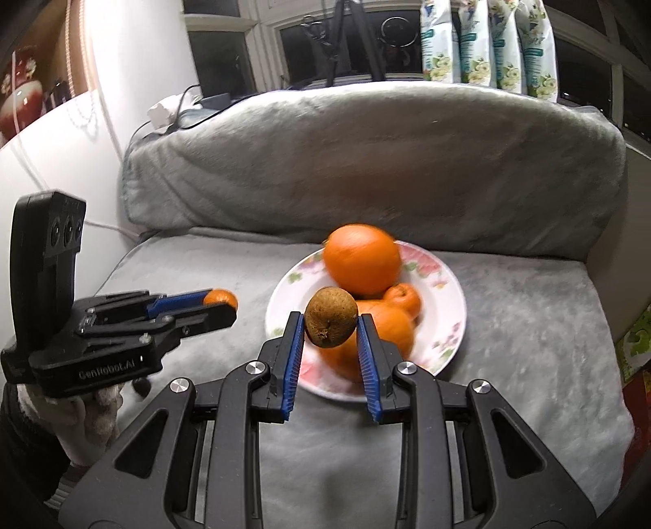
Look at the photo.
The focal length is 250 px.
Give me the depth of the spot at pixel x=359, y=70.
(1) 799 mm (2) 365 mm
1
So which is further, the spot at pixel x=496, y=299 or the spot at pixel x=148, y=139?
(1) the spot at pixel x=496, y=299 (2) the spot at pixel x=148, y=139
2
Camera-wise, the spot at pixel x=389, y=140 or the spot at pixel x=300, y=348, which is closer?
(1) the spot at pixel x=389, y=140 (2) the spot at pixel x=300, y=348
2
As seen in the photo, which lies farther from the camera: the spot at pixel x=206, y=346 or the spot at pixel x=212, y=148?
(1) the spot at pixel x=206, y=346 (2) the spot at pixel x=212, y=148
2
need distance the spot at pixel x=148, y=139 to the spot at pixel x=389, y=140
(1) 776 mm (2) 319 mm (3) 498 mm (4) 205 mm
3
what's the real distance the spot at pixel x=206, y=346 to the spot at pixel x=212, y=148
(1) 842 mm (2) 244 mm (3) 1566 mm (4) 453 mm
2
